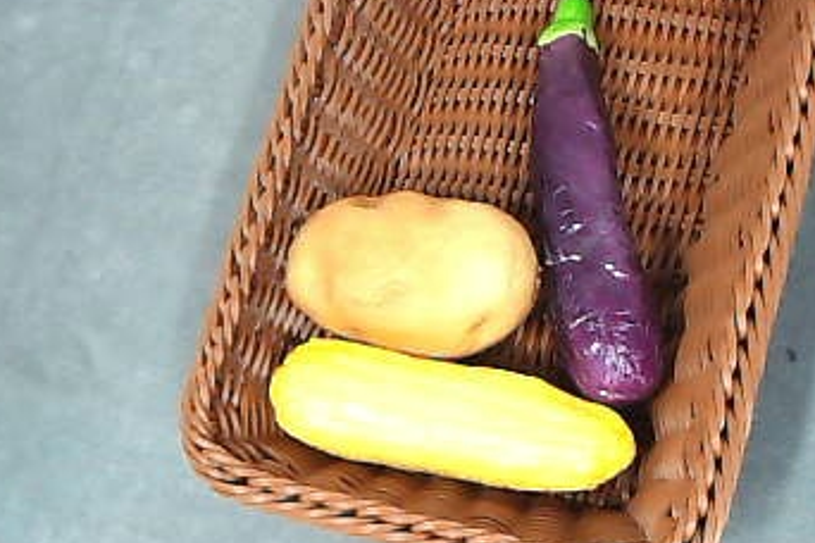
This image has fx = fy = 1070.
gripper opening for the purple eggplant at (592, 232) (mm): 29
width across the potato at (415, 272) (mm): 55
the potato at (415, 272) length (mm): 90
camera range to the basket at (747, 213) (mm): 366
